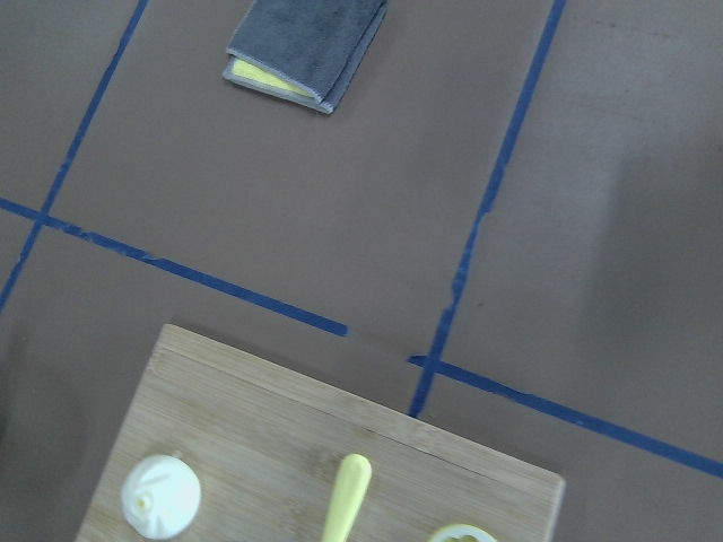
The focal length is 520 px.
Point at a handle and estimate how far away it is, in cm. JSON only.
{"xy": [355, 469], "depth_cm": 37.9}
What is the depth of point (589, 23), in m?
0.450
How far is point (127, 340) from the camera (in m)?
0.462
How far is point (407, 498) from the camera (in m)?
0.376
